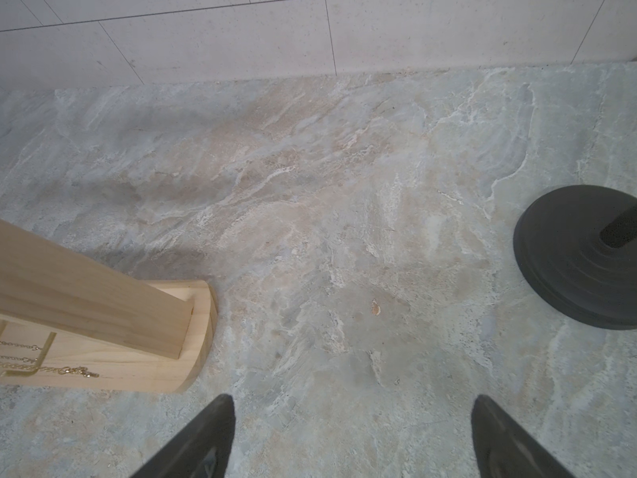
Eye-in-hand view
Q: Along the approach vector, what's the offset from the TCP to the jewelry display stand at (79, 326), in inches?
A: 2.0 inches
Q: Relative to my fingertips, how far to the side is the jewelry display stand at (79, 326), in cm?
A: left 15.0 centimetres
